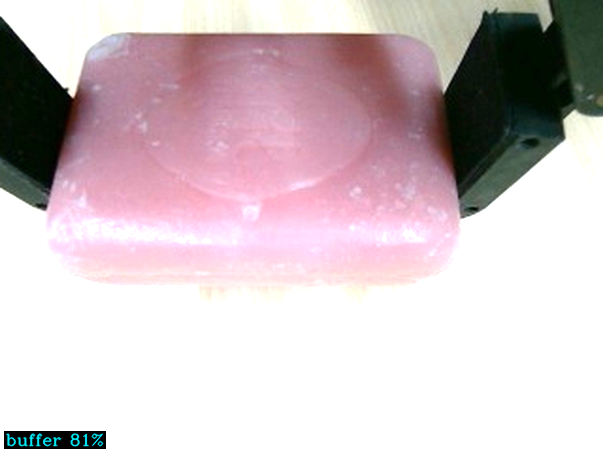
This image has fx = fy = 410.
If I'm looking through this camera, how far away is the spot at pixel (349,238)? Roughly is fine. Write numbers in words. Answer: seven centimetres
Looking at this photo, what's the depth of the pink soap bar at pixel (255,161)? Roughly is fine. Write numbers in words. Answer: seven centimetres
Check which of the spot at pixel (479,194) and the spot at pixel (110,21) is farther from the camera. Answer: the spot at pixel (110,21)
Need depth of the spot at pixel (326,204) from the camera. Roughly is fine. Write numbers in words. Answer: seven centimetres
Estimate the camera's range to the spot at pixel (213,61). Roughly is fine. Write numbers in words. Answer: eight centimetres
